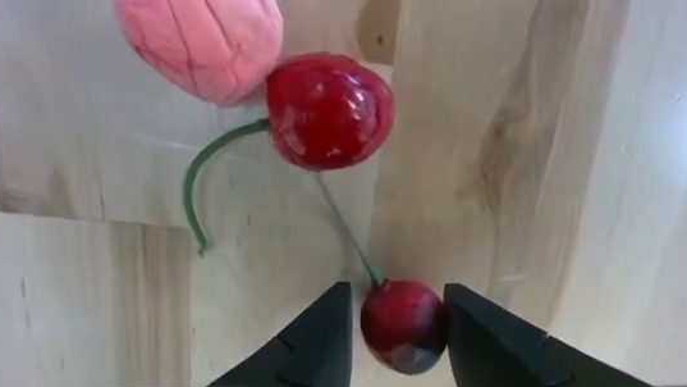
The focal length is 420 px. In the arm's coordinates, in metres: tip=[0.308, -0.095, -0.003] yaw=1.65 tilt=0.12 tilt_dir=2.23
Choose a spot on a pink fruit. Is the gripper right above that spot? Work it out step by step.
Pink fruit: pixel (198, 46)
Where the gripper would land: (409, 299)
Gap right in the picture ≈ -0.042 m
Gap up in the picture ≈ 0.057 m
Picture right, in the arm's axes = (cos(yaw), sin(yaw)) = (cos(1.65), sin(1.65)) = (-0.079, 0.997)
Picture up, in the arm's axes = (-sin(yaw), cos(yaw)) = (-0.997, -0.079)
Move = gap right × picture right + gap up × picture up = -0.042 × (-0.079, 0.997) + 0.057 × (-0.997, -0.079) = (-0.054, -0.046) m
New position = tip + move = (0.308, -0.095) + (-0.054, -0.046) = (0.254, -0.141) m
Length of the move = √((-0.054)² + (-0.046)²) = 0.071 m
Lined up (within 0.02 m)? 0.071 ≥ 0.02, so no
